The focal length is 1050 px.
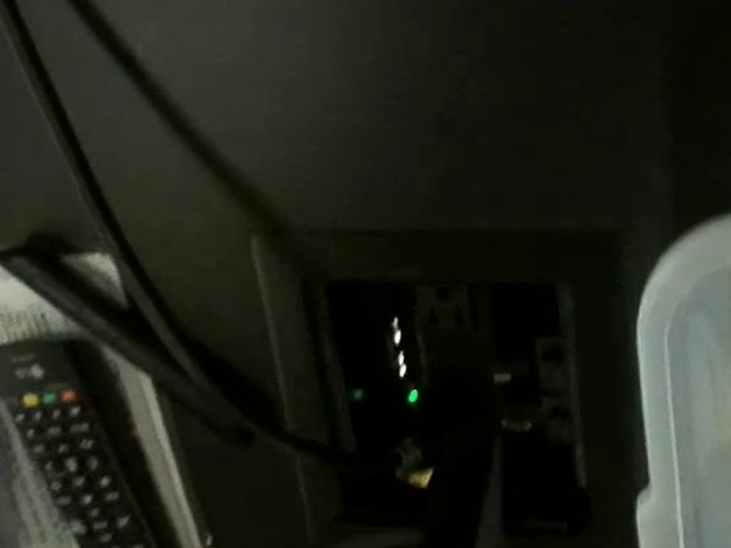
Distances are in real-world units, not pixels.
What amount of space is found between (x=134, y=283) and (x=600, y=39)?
9.06 inches

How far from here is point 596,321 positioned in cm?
41.9

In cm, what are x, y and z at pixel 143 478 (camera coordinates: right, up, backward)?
(-10.3, -9.8, -52.9)

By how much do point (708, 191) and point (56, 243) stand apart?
29.3 centimetres

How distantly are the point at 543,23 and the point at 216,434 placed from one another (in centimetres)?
24.9

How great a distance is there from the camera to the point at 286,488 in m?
0.510

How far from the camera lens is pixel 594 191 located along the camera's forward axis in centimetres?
39.8

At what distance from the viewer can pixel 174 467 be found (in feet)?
1.709

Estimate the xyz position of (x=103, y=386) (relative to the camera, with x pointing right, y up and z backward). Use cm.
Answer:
(-11.7, -5.2, -51.5)

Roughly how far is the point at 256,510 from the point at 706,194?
26.9 centimetres

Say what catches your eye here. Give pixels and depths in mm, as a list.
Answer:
- remote control [82, 465]: 528 mm

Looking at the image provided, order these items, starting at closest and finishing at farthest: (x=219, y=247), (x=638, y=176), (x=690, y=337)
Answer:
(x=690, y=337), (x=638, y=176), (x=219, y=247)

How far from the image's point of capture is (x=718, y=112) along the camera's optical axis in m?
0.368

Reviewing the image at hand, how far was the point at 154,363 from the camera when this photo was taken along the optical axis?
489mm

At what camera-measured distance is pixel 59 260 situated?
51.0cm

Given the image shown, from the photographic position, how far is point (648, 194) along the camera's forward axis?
0.390 m

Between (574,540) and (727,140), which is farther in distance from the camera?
(574,540)

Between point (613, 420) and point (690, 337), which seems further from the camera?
point (613, 420)
